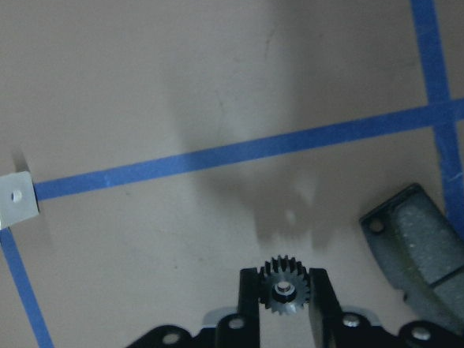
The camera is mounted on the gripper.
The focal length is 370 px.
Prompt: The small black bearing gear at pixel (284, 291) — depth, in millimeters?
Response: 146

